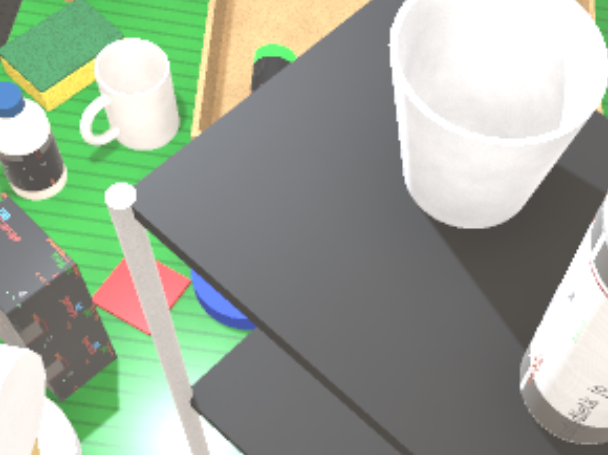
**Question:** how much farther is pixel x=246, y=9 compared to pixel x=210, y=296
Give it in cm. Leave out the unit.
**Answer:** 20.2

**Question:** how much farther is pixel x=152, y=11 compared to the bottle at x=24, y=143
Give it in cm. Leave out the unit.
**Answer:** 19.8

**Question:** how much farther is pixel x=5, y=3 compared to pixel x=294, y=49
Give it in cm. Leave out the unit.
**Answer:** 122.1

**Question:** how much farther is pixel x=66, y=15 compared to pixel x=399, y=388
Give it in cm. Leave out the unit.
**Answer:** 68.8

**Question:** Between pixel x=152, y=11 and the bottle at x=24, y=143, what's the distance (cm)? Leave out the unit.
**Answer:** 26.9

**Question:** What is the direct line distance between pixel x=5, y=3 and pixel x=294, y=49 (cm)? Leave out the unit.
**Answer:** 140.9

